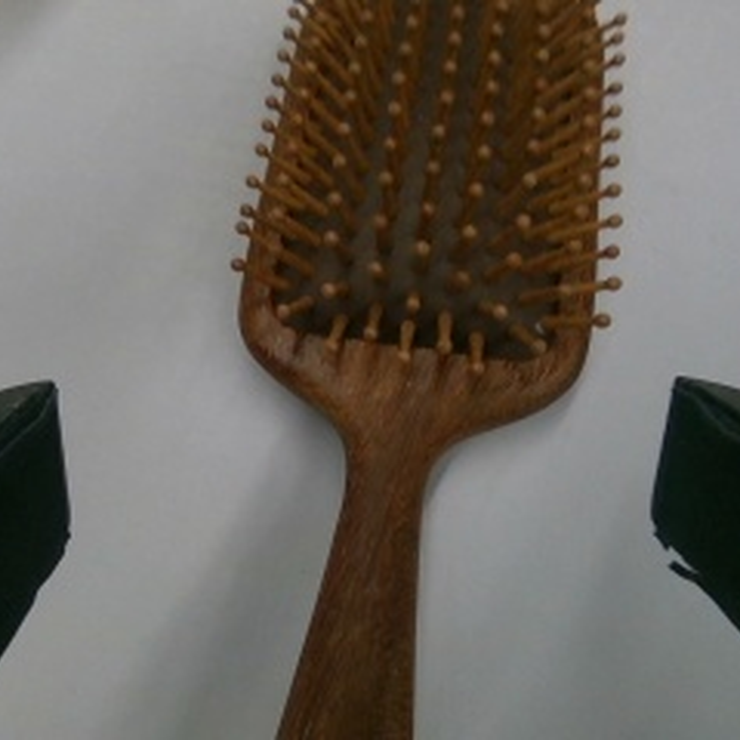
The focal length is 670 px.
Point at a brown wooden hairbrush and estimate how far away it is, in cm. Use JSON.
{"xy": [423, 223], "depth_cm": 16.7}
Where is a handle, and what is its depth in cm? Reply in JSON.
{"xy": [353, 686], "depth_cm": 13.2}
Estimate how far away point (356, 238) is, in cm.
16.9
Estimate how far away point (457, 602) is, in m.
0.151
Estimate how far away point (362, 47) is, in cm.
18.6
